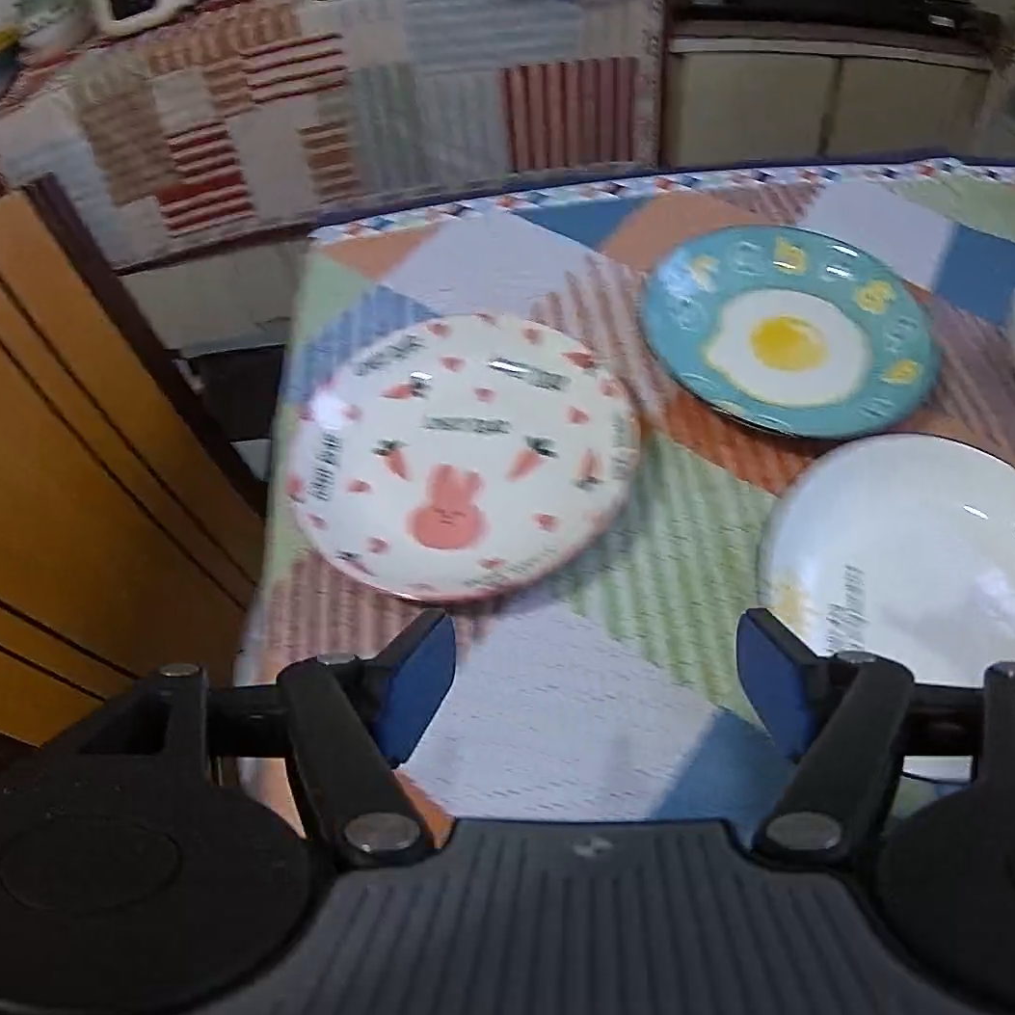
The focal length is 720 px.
What's the bunny plate @ <464, 454>'s width? Reply in plain English. -> Somewhere near 19.7 cm.
In the actual world, the teal plate @ <796, 332> is how far from the bunny plate @ <464, 454>? Reply in plain English. -> That's roughly 23.7 cm.
